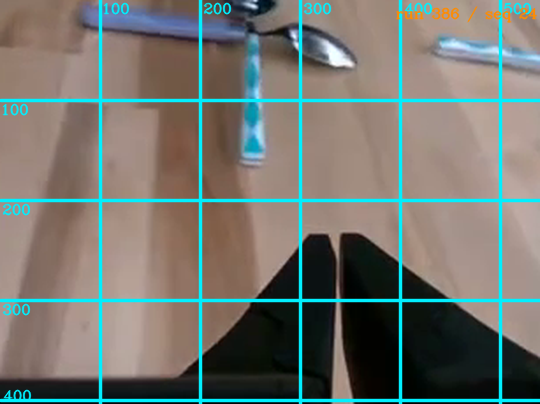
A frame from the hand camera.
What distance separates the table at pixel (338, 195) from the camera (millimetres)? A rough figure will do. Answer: 271
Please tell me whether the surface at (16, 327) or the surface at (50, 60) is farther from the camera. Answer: surface at (50, 60)
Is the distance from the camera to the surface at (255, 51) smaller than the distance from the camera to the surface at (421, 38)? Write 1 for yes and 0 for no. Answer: 1
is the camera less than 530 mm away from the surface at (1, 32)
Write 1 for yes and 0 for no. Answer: 1
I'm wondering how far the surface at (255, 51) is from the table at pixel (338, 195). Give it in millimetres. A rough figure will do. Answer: 105
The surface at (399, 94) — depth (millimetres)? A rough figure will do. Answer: 338
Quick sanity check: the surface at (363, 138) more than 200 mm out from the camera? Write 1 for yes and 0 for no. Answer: 1
